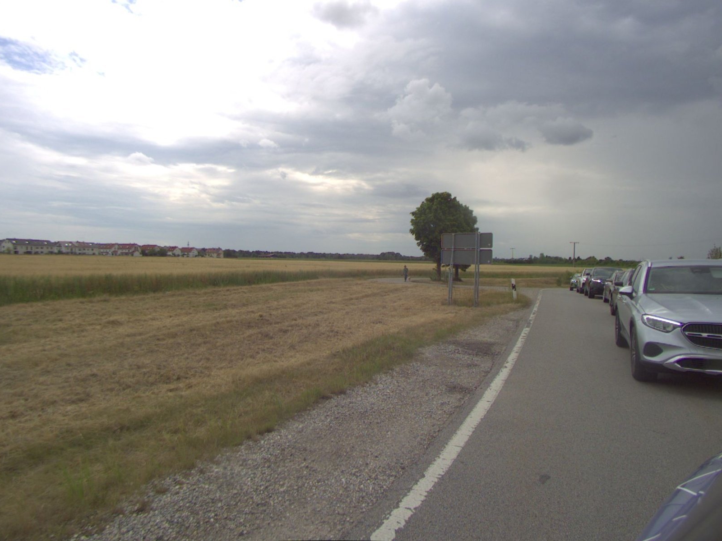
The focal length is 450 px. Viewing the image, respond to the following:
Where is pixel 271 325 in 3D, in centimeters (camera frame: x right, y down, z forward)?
(-223, 131, 1101)

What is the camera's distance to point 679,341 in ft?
18.3

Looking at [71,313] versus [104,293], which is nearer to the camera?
[71,313]

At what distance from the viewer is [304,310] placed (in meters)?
14.6

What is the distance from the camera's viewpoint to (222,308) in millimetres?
14815

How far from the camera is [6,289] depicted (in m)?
14.4

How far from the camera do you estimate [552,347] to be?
8.49 metres

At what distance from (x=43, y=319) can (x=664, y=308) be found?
12763 mm

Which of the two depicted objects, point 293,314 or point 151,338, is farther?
point 293,314

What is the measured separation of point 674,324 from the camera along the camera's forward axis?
19.2ft

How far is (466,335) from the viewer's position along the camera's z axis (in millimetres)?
9662

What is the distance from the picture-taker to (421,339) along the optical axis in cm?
879

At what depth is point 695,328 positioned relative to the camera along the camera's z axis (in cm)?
552

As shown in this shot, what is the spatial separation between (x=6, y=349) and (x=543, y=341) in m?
9.97

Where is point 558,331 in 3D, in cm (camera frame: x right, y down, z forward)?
(449, 134, 1054)

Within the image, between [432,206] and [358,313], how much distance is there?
95.9 ft

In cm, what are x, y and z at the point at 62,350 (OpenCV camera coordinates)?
(-499, 129, 718)

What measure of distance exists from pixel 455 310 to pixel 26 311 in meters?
12.9

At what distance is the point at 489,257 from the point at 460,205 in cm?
2641

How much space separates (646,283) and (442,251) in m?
12.4

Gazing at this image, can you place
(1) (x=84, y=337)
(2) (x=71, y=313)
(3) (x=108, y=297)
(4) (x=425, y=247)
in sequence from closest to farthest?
(1) (x=84, y=337), (2) (x=71, y=313), (3) (x=108, y=297), (4) (x=425, y=247)

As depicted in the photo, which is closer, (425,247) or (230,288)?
(230,288)

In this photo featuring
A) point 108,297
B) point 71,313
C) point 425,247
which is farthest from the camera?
point 425,247
